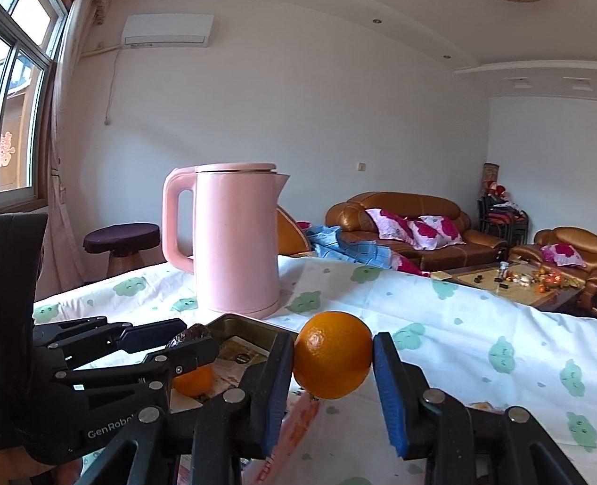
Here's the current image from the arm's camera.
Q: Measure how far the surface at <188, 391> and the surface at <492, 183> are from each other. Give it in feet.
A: 15.1 feet.
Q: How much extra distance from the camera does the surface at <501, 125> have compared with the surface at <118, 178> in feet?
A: 4.8 feet.
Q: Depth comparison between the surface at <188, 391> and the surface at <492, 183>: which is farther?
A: The surface at <492, 183>.
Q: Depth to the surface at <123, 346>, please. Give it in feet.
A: 0.5 feet.
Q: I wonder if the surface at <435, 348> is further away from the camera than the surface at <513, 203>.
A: No.
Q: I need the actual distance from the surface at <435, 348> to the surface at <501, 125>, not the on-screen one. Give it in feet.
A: 15.8 feet.
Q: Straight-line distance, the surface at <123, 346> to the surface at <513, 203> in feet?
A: 15.4 feet.
